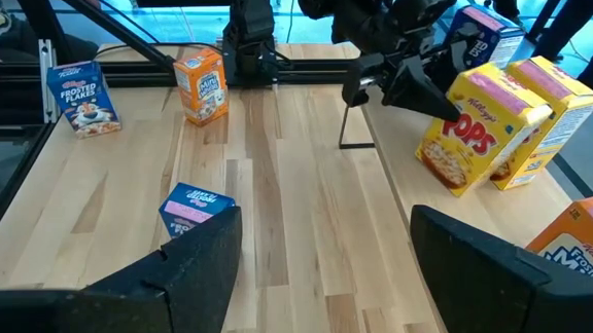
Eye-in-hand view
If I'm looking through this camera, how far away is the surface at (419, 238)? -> about 99 mm
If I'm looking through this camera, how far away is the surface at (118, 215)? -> about 496 mm
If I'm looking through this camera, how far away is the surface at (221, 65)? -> about 592 mm
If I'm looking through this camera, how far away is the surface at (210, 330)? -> about 81 mm
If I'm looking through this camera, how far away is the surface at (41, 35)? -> about 605 mm
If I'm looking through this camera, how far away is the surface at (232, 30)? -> about 651 mm
